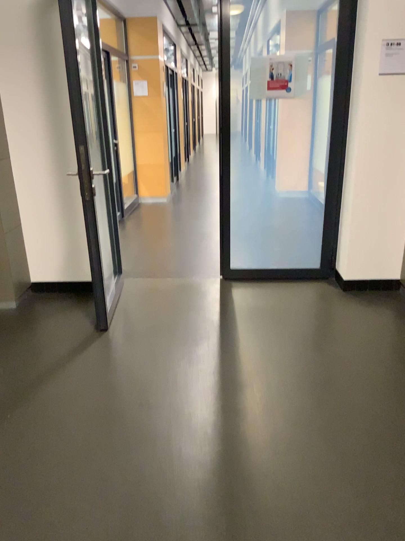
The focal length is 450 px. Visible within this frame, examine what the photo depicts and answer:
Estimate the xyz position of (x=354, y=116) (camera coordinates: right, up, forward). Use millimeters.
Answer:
(1130, 1096, 3309)

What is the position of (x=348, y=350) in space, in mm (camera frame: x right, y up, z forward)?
(898, -528, 2742)

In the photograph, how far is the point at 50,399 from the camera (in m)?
2.34

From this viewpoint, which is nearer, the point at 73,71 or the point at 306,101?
the point at 73,71

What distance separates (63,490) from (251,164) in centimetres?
261

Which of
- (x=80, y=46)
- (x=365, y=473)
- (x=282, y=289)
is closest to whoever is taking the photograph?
(x=365, y=473)

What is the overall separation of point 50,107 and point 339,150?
85.4 inches

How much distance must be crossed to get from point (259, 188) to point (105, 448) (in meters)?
2.32

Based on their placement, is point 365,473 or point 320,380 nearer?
point 365,473

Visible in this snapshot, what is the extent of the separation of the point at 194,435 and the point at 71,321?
4.96ft

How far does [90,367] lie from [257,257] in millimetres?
1801

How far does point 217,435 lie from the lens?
2055 millimetres

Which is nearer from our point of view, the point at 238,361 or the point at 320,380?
the point at 320,380

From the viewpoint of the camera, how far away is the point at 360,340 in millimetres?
2861

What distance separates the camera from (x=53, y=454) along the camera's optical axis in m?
1.96

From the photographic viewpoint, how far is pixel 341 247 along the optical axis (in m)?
3.57

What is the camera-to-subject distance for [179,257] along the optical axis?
4539 millimetres

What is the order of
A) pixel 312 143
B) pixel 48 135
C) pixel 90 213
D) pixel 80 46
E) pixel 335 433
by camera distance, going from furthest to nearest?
pixel 312 143 > pixel 48 135 > pixel 90 213 > pixel 80 46 > pixel 335 433

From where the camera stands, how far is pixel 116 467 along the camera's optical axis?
1885 mm

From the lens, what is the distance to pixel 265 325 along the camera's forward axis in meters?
3.10

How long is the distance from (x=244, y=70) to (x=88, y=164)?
1.47m

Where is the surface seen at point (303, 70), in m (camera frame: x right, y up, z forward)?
(0.75, 1.43, 3.29)

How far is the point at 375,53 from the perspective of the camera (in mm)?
3031
